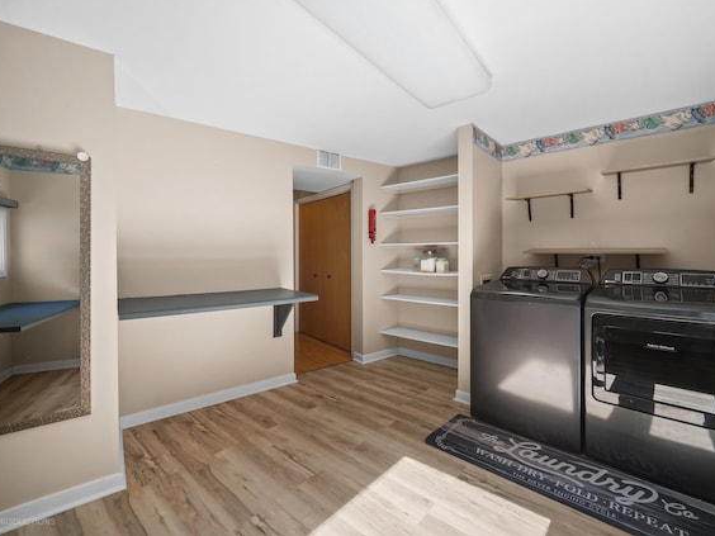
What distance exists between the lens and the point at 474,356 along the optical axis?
8.05ft

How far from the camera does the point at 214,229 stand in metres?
2.80

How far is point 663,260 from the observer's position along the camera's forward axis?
2.41m

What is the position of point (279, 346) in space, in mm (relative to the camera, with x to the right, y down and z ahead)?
(-735, 752, 3170)

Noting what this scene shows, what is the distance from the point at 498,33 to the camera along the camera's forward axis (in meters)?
1.51

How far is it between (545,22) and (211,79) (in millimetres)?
1800

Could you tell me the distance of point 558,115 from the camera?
8.02 ft

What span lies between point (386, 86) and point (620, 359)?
2.13 meters

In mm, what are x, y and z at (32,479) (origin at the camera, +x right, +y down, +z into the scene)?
(-1527, 998, 1602)

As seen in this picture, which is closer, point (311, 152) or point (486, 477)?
point (486, 477)

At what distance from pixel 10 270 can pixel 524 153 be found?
144 inches

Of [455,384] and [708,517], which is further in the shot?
[455,384]

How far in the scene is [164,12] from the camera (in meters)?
1.43

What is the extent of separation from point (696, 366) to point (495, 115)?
78.3 inches

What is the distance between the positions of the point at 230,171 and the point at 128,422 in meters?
2.06

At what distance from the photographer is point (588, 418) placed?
1.96 metres

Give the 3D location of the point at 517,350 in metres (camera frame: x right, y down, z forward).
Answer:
(1.10, 0.56, 2.22)

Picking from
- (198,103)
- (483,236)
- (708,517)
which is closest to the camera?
(708,517)

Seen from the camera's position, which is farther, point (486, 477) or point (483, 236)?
point (483, 236)

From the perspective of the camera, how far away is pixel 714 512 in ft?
5.10

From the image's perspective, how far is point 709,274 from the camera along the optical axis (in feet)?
6.62

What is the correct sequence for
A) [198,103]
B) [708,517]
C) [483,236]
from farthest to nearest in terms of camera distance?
[483,236] > [198,103] > [708,517]

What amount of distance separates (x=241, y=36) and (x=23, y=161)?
1.18 meters
